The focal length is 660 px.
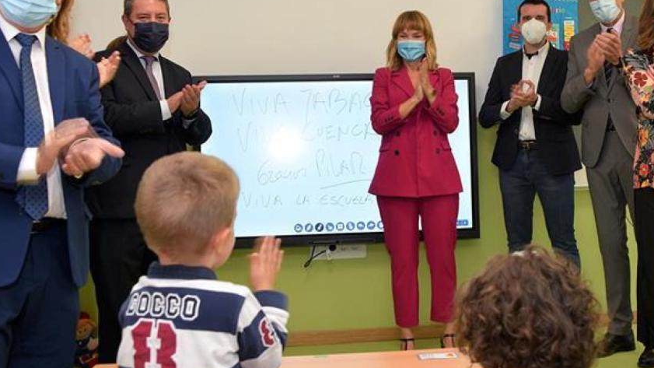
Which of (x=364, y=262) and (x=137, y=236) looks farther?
(x=364, y=262)

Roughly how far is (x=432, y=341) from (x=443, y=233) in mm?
961

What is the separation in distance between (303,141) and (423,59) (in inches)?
36.1

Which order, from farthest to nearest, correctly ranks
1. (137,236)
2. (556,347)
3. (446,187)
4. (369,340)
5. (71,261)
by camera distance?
(369,340), (446,187), (137,236), (71,261), (556,347)

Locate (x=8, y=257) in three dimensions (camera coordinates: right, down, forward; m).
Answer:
(-0.78, 0.18, 1.64)

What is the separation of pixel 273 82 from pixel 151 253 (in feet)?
4.81

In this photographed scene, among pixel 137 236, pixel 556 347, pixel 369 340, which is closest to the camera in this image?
pixel 556 347

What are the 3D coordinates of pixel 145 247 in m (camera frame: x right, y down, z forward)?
(-0.73, 0.26, 2.66)

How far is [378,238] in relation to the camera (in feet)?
12.7

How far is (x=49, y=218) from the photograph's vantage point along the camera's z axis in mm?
1772

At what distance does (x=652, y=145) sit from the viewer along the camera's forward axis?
280cm

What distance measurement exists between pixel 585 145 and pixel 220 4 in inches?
87.4

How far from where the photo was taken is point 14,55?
1.76 m

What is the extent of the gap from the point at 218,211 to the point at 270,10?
2873mm

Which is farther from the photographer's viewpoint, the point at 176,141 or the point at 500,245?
the point at 500,245

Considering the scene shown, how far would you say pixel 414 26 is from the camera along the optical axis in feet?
10.6

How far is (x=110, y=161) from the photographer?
6.08 feet

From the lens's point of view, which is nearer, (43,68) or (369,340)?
(43,68)

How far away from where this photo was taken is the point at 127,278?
2.65 metres

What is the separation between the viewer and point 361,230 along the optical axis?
387 centimetres

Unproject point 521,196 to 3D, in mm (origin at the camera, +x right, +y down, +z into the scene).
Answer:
(1085, 69, 3633)

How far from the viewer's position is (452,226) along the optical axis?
132 inches

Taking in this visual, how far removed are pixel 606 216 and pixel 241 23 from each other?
7.63ft
